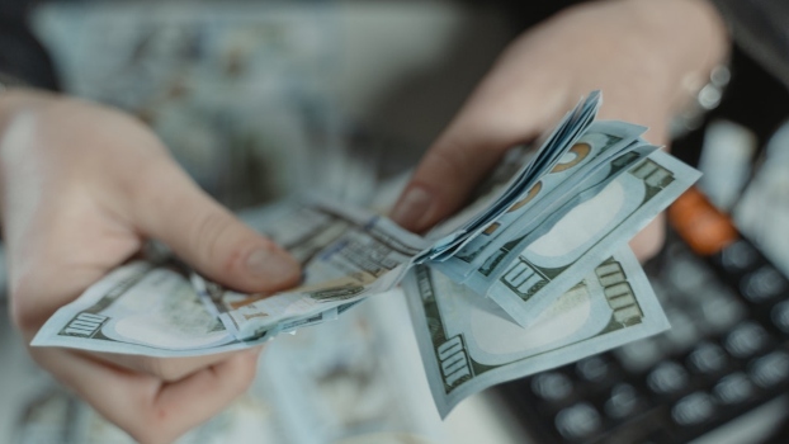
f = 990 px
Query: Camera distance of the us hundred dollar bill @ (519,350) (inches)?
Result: Maybe 9.8in.
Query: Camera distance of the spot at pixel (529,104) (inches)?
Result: Maybe 12.5in.
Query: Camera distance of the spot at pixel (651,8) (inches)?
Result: Maybe 13.9in.
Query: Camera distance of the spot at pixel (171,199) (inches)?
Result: Maybe 12.0in.
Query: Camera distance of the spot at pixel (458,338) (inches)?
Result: Maybe 10.0in.
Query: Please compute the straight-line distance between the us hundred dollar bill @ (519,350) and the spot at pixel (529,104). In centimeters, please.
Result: Roughly 9.9cm.
